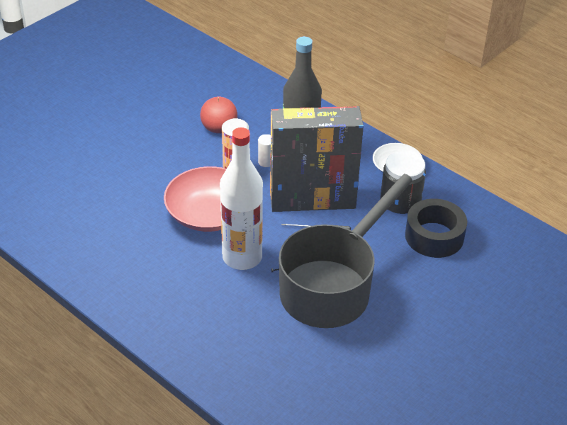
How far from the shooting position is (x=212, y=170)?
211.7 cm

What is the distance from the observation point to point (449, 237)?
1.98 meters

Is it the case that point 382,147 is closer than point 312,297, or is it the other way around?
point 312,297

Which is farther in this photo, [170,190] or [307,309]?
[170,190]

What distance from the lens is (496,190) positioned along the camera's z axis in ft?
9.97

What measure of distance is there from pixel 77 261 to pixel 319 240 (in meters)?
0.46

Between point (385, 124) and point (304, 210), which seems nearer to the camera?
point (304, 210)

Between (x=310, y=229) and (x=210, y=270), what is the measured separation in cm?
20.8

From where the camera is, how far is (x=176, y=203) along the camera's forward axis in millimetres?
2079

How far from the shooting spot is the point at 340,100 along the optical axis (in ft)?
10.93

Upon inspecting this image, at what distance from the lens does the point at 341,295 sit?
1.82m

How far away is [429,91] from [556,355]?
1660 millimetres

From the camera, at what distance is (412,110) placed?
10.838 feet

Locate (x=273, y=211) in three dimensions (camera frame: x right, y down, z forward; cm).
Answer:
(-2.0, -0.2, 208.8)

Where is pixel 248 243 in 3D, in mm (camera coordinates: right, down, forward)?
(-64, 57, 1929)

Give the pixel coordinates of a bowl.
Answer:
(196, 198)

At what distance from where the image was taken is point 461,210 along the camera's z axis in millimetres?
2032

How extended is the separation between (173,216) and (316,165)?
0.29 m
